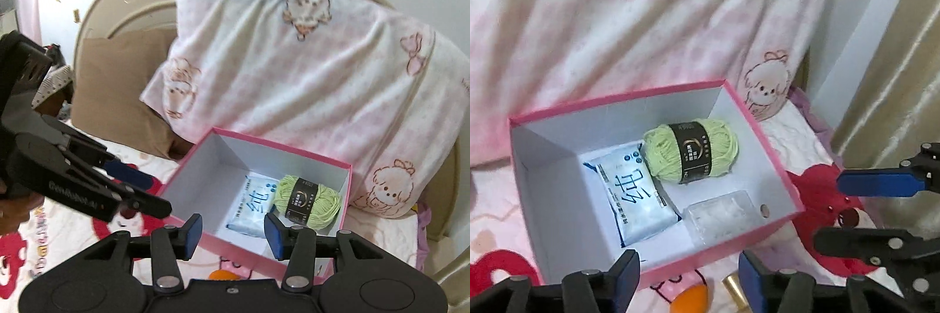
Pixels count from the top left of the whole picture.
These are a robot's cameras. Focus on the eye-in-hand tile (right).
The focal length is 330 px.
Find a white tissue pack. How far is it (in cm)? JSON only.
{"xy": [634, 199], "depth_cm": 41.5}
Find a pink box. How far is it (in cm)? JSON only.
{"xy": [779, 178], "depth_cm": 37.8}
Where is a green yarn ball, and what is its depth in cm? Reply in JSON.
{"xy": [691, 151], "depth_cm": 40.6}
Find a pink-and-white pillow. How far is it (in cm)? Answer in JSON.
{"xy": [577, 7], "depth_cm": 31.7}
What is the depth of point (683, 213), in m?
0.42
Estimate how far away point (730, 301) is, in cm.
39.9
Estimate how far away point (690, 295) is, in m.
0.36
